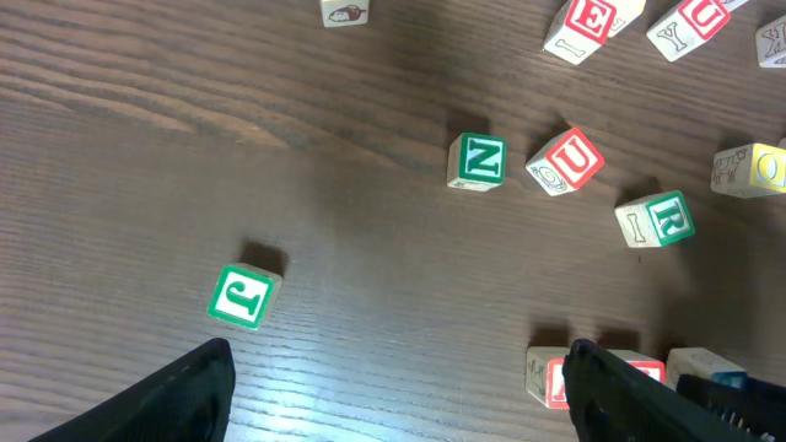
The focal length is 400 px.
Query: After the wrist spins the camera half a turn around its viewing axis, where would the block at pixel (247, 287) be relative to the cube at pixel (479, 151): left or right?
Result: right
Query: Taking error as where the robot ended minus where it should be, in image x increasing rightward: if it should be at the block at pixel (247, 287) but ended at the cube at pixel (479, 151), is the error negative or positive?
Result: positive
